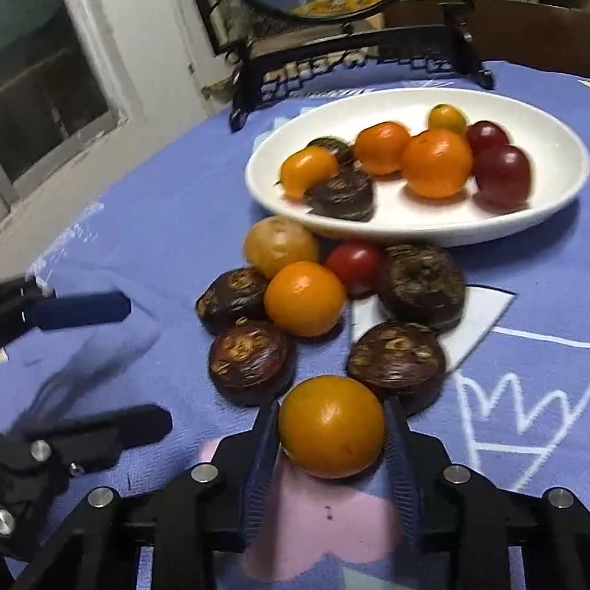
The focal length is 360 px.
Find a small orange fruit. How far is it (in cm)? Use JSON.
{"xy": [331, 420], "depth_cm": 10.5}
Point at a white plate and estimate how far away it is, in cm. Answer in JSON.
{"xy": [555, 149], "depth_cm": 21.1}
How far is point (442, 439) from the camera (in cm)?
12.8
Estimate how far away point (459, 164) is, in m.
0.19
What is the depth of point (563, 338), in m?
0.14
